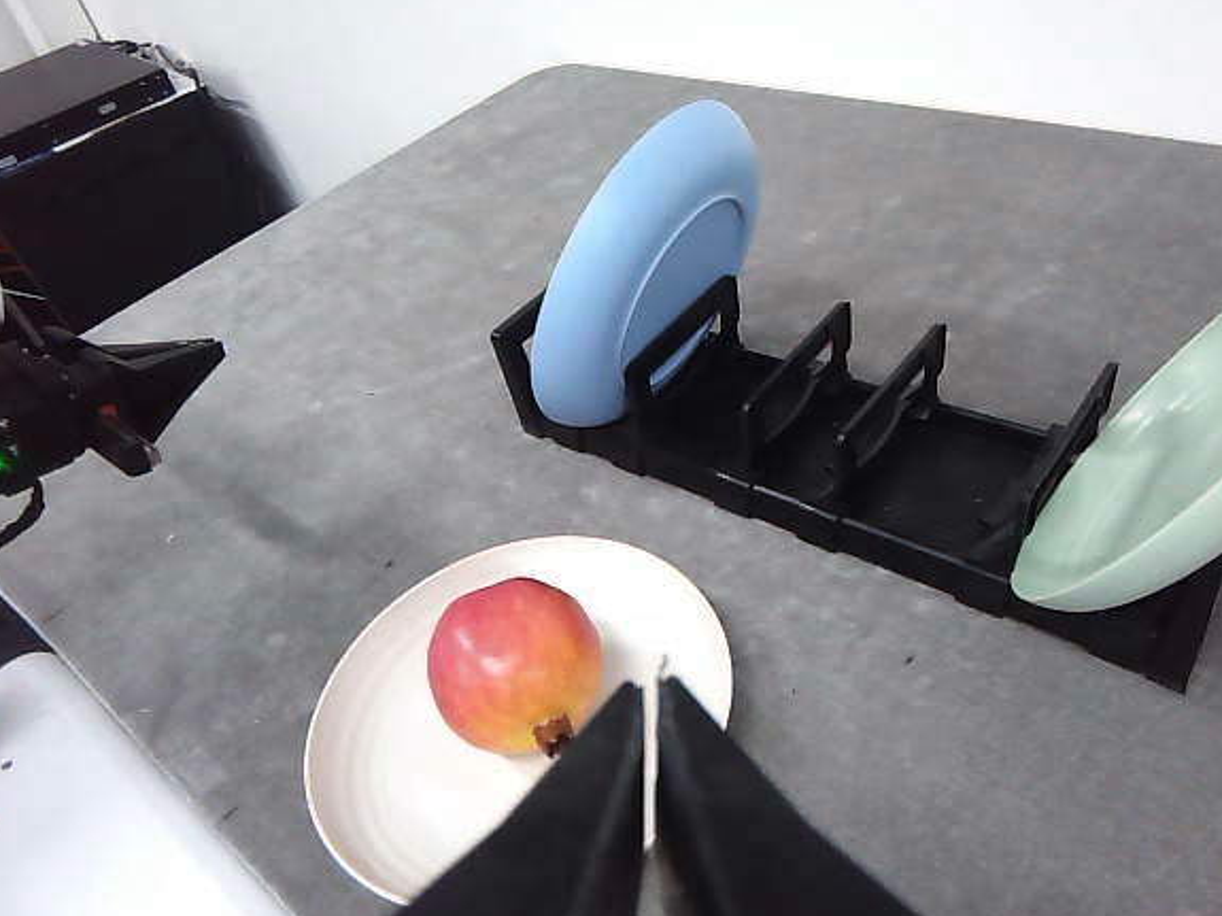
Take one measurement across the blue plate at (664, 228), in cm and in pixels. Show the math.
True size ~ 17.9 cm
Edge pixels: (535, 392), (746, 131)
Size in the image = sqrt((746 - 535)**2 + (392 - 131)**2) = 336 px
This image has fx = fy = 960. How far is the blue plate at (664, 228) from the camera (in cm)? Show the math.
Depth = focal length * true size / size in the image = 960 * 17.9 / 336 = 51.1 cm
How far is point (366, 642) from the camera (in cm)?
49.0
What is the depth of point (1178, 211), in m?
0.666
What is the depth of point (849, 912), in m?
0.073
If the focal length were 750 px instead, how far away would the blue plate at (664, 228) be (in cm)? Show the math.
Depth = focal length * true size / size in the image = 750 * 17.9 / 336 = 40.0 cm
